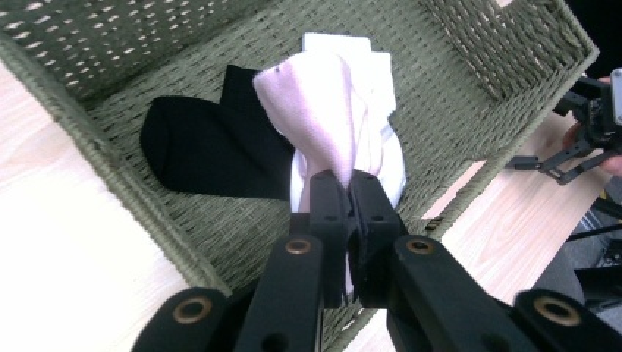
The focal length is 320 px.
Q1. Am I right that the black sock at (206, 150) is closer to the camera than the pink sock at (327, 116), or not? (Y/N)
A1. N

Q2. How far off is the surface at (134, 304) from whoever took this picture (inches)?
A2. ~9.9 inches

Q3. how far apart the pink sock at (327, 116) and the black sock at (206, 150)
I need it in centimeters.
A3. ~19.2 centimeters

